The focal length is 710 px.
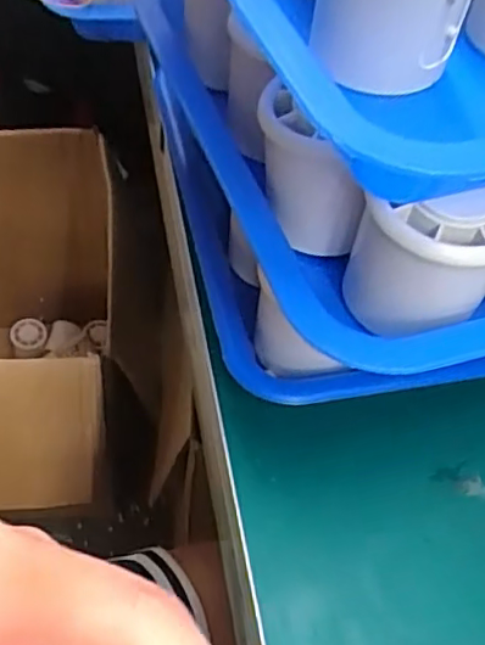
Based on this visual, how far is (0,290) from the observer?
1140mm

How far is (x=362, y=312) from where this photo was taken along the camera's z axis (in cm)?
27.7

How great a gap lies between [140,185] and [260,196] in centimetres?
102.4

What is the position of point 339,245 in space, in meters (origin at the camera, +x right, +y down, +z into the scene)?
(0.039, -0.031, 0.297)

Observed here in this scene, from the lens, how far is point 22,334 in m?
1.153

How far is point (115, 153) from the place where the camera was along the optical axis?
1.229 meters

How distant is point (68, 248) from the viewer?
1.072 m

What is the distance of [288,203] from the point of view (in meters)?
0.293

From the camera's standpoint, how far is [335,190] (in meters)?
0.275

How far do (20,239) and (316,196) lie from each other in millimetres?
858

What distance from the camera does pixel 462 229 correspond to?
0.243 metres

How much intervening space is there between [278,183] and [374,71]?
5.2 centimetres

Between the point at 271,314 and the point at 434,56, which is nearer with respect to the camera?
the point at 434,56

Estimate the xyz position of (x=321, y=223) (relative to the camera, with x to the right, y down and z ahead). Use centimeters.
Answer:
(3.1, -3.9, 29.1)

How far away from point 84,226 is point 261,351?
75.3 centimetres

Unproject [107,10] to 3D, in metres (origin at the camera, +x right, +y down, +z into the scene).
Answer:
(-0.085, -0.195, 0.459)

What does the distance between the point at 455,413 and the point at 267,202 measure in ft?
0.413

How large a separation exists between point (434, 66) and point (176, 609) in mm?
214

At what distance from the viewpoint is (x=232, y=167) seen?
0.323 metres
